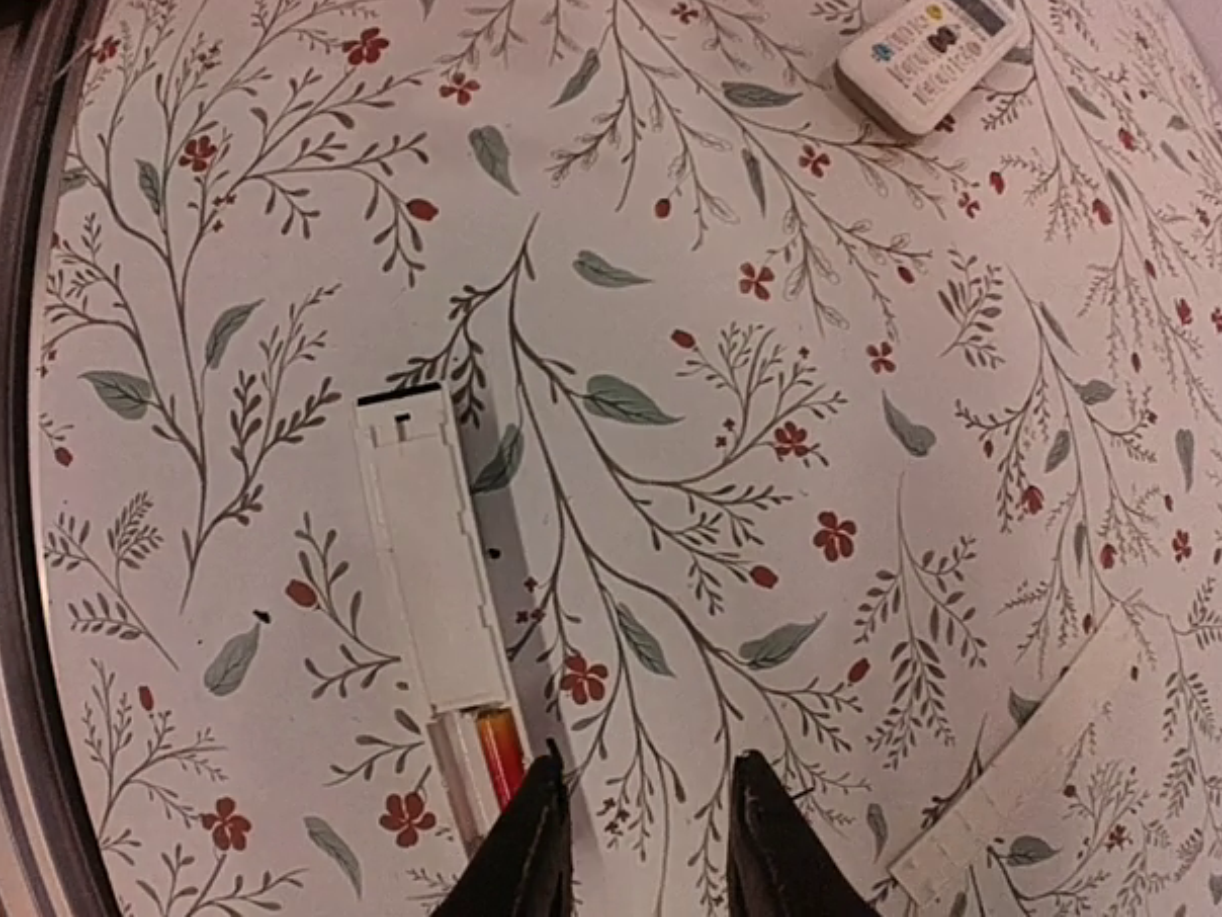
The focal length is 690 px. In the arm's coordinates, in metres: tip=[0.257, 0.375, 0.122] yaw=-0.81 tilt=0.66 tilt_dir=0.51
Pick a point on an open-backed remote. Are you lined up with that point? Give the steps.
Open-backed remote: at (423, 553)
Spot straight below the gripper: (576, 669)
Error right in the picture ≈ -0.043 m
Error up in the picture ≈ 0.036 m
Picture right, in the arm's axes = (cos(yaw), sin(yaw)) = (cos(-0.81), sin(-0.81)) = (0.689, -0.724)
Picture up, in the arm's axes = (-sin(yaw), cos(yaw)) = (0.724, 0.689)
Move = error right × picture right + error up × picture up = -0.043 × (0.689, -0.724) + 0.036 × (0.724, 0.689) = (-0.004, 0.056) m
New position = tip + move = (0.257, 0.375) + (-0.004, 0.056) = (0.253, 0.431) m
Length of the move = √((-0.004)² + 0.056²) = 0.056 m
Lined up (within 0.02 m)? 0.056 ≥ 0.02, so no
